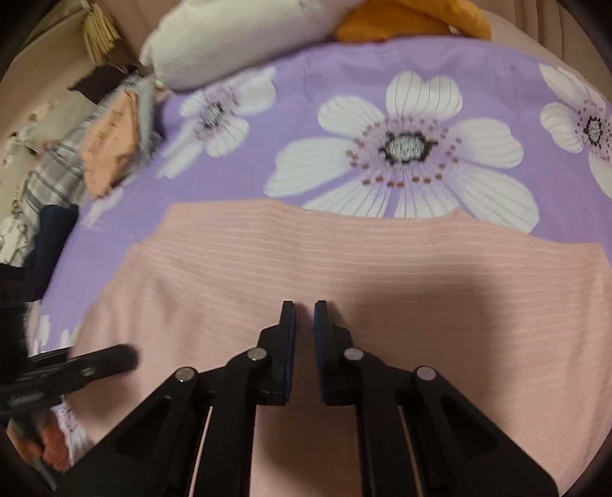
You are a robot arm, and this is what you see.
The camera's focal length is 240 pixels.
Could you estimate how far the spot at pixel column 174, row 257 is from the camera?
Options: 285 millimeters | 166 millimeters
166 millimeters
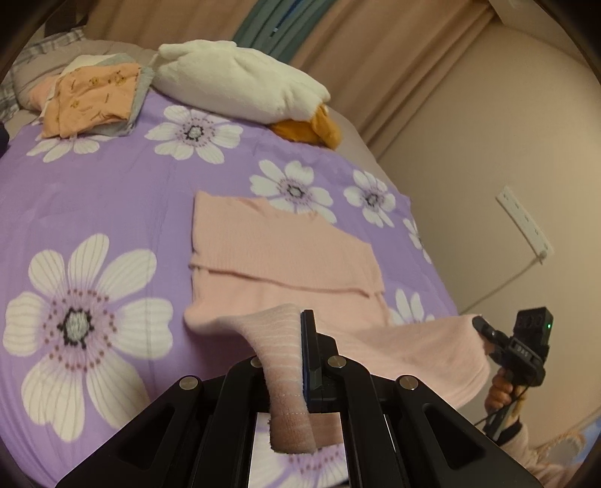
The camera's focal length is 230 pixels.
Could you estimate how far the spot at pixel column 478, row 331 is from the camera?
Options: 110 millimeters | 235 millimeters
235 millimeters
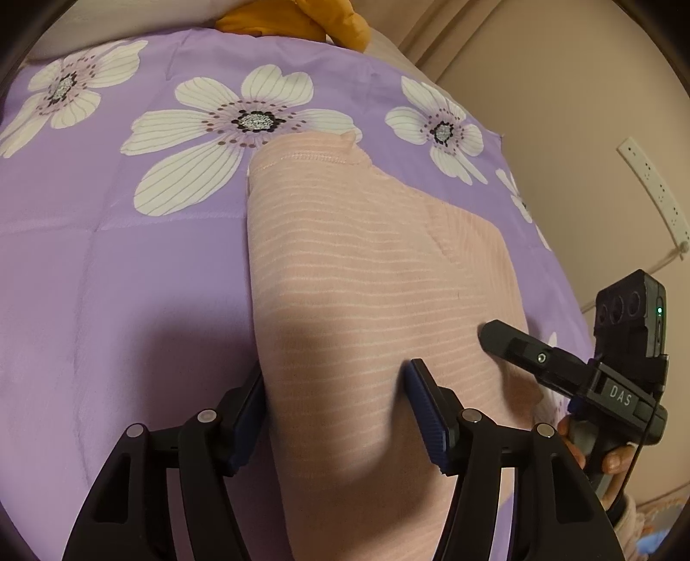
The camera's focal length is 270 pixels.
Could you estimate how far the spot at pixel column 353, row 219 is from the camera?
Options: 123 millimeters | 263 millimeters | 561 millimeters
123 millimeters
